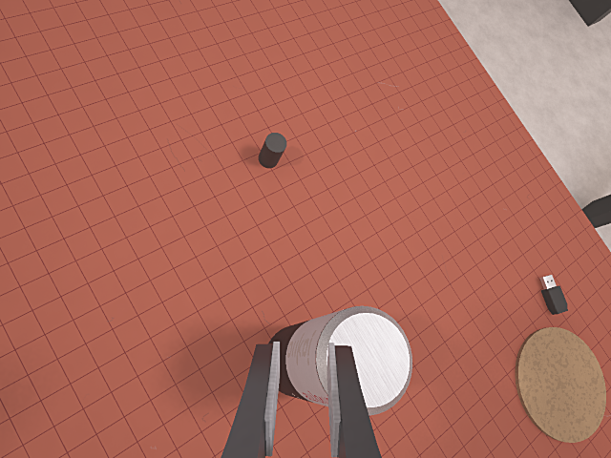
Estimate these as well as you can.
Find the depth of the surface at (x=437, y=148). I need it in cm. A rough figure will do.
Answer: 44 centimeters.
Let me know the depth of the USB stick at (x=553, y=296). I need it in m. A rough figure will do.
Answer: 0.41 meters.
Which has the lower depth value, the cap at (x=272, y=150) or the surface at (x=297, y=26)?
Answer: The cap at (x=272, y=150).
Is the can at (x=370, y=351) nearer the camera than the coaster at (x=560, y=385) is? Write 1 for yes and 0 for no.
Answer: 1
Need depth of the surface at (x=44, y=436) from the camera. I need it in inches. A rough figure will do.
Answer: 11 inches.
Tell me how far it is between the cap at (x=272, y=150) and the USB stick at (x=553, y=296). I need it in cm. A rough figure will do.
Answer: 30 centimeters.
